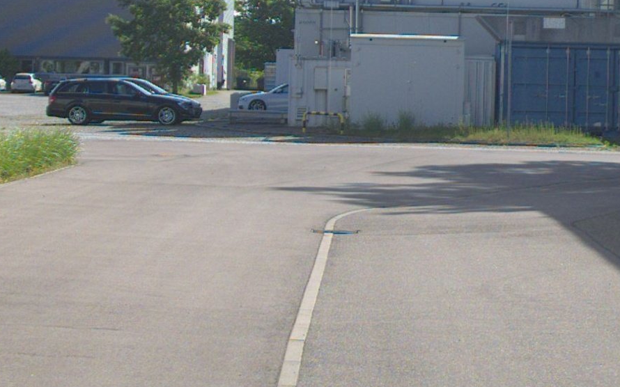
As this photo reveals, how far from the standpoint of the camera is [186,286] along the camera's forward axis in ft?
57.7

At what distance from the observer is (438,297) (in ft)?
55.7

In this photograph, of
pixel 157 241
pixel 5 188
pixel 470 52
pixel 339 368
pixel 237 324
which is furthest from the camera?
pixel 470 52

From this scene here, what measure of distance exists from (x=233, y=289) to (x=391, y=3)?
54.7m

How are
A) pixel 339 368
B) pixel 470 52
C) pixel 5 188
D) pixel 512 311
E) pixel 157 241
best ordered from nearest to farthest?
pixel 339 368
pixel 512 311
pixel 157 241
pixel 5 188
pixel 470 52

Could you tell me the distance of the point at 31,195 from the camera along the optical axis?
27935mm

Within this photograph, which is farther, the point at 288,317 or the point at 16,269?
the point at 16,269

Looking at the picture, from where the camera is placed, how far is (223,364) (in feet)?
41.9

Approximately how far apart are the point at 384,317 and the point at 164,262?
4.38m

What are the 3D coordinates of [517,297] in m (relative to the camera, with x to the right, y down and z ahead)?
(1.47, 0.73, 16.87)

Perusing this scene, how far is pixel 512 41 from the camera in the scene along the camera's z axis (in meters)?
71.1

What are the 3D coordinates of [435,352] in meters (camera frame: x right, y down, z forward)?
(0.70, 0.88, 13.40)

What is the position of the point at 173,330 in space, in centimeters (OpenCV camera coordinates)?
(-82, 81, 1429)

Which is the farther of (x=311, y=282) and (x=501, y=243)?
(x=501, y=243)

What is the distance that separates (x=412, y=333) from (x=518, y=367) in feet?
5.93

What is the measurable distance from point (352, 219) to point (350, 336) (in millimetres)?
12564

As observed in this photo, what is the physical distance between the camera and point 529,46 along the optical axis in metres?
65.2

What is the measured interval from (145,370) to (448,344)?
2235 millimetres

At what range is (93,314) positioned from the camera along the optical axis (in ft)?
48.8

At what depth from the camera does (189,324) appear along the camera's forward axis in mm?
14768

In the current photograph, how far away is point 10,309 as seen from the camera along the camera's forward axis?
593 inches

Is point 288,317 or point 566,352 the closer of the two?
point 566,352

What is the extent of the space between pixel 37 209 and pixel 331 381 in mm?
13609
